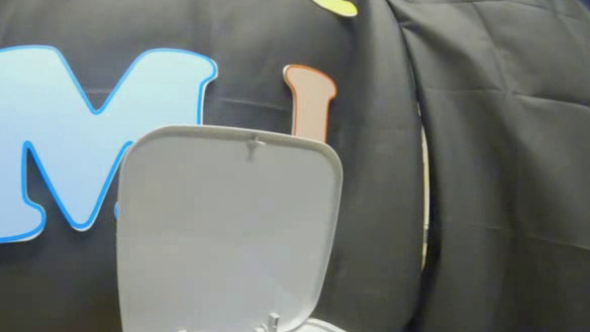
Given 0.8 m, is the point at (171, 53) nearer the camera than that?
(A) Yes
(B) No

A

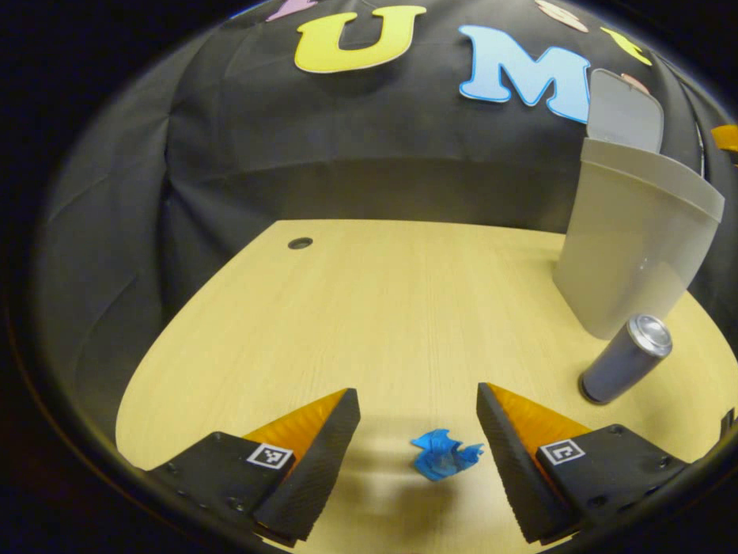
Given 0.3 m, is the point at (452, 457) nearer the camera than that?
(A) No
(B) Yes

B

